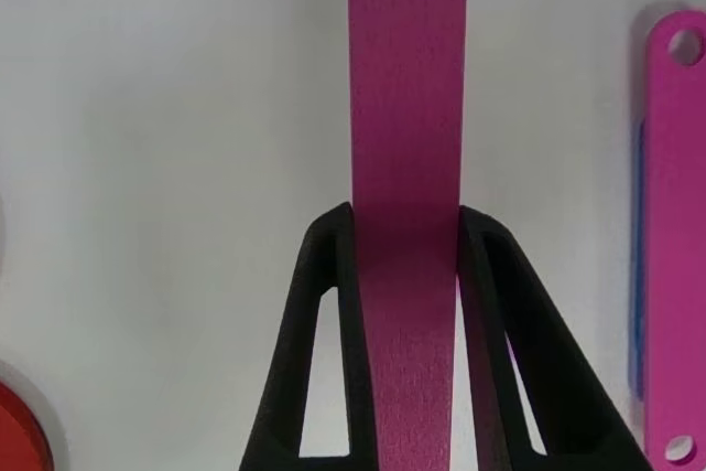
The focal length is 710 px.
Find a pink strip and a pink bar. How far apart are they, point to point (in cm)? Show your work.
Pink strip: at (394, 256), depth ≈ 12.7 cm
Pink bar: at (684, 120), depth ≈ 18.4 cm
Gap in the image plane ≈ 8.6 cm
Depth gap = 18.4 - 12.7 = 5.7 cm
Total distance = √(gap in the image plane² + depth gap²) = √(8.6² + 5.7²) = 10.3 cm
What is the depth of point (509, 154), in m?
0.196
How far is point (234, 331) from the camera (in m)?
0.203
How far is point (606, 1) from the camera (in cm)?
18.8
